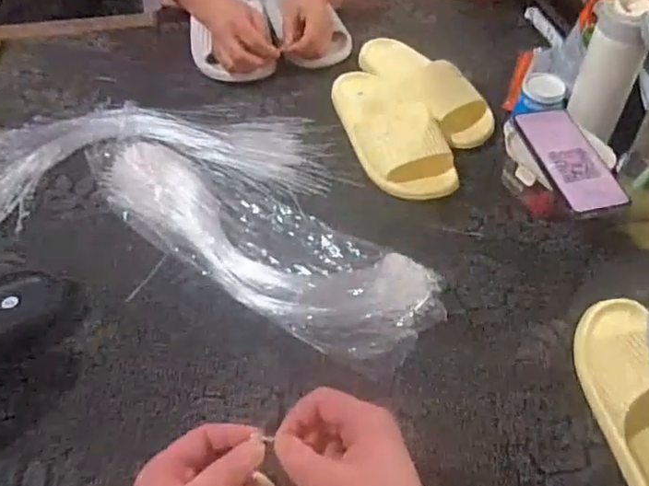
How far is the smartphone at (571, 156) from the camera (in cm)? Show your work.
Edge pixels: (535, 113), (604, 211)
Real size parallel to the image plane ≈ 14.1 cm
Apparent size = sqrt((604 - 535)^2 + (211 - 113)^2) = 120 px
Focal length ≈ 590 px
Distance = focal length * real size / apparent size = 590 * 14.1 / 120 = 69.3 cm
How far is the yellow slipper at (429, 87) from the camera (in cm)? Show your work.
Edge pixels: (374, 38), (489, 138)
Real size parallel to the image plane ≈ 21.8 cm
Apparent size = sqrt((489 - 374)^2 + (138 - 38)^2) = 152 px
Distance = focal length * real size / apparent size = 590 * 21.8 / 152 = 84.6 cm
